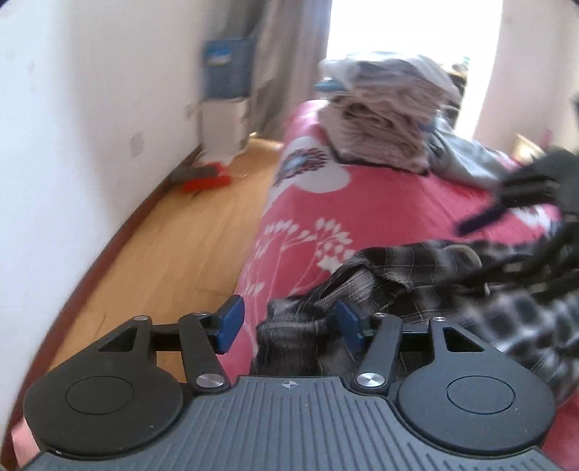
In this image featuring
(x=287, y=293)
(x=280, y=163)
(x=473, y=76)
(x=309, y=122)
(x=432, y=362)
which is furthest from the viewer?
(x=473, y=76)

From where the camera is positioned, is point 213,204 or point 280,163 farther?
point 213,204

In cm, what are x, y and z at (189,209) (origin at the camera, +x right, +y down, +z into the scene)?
(-44.1, -12.2, 113.2)

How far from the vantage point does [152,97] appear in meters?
0.934

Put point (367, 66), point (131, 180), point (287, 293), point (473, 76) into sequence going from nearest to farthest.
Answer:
point (287, 293) < point (367, 66) < point (131, 180) < point (473, 76)

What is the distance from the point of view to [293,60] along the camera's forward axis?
4.714 ft

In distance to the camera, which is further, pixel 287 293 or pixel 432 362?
pixel 287 293

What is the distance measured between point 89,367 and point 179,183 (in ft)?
4.420

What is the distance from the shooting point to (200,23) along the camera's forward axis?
1074mm

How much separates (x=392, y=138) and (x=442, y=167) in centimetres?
14.6

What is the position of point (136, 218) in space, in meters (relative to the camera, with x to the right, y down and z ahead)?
(-0.639, -0.078, 0.997)

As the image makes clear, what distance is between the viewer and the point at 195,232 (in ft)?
3.358

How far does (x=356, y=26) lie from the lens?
1590 mm

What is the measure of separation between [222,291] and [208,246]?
8.47 inches

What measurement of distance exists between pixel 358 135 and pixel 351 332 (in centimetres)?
44.9

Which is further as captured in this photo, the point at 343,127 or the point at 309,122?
the point at 309,122

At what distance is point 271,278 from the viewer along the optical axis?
0.915ft

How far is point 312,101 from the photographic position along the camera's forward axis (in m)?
0.869

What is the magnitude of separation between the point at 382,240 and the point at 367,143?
9.50 inches

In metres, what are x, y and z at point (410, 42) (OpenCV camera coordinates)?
(0.996, -1.605, 1.631)

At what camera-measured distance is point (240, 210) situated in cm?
115.7

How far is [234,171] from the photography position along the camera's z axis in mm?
1433

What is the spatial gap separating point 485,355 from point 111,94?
1.055 metres
